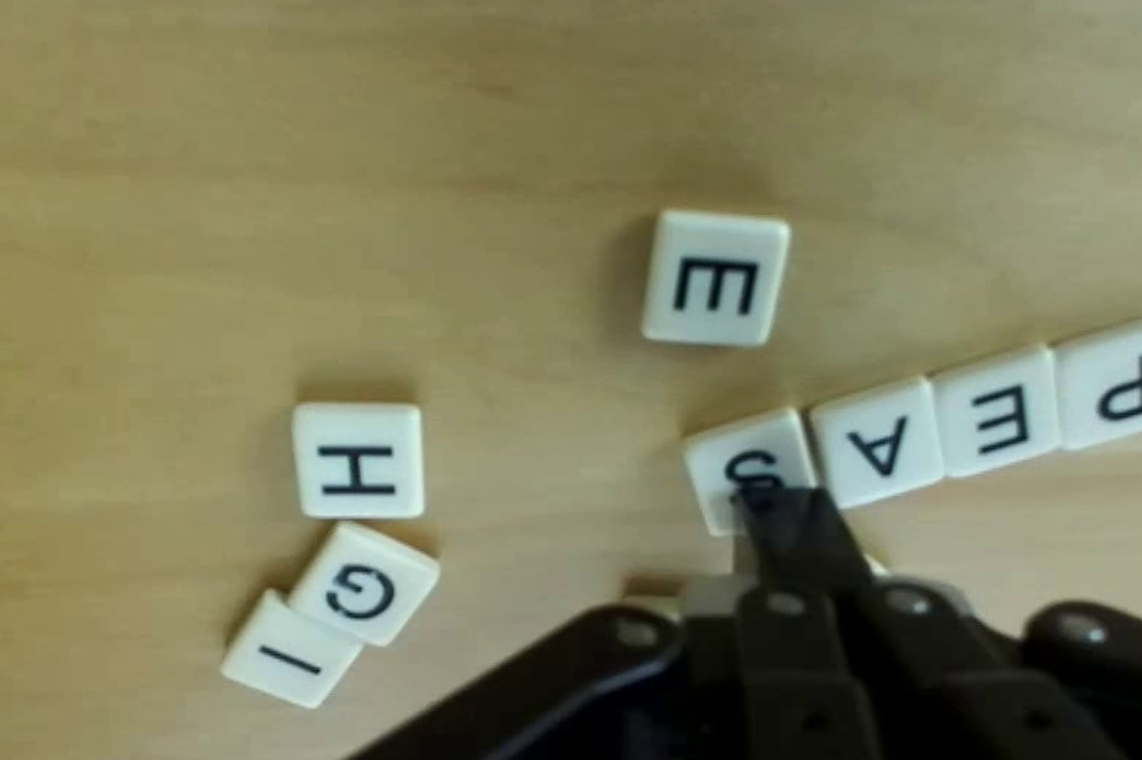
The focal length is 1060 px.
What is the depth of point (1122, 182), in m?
0.152
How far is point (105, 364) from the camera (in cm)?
15.4
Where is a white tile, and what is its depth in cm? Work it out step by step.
Position in the image: (719, 251)
Edge pixels: (649, 273), (781, 285)
Size in the image = sqrt((781 - 649)**2 + (285 - 273)**2) = 133 px
Real size ~ 1.9 cm
Depth = focal length * real size / size in the image = 1060 * 1.9 / 133 = 15.1 cm
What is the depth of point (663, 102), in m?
0.141
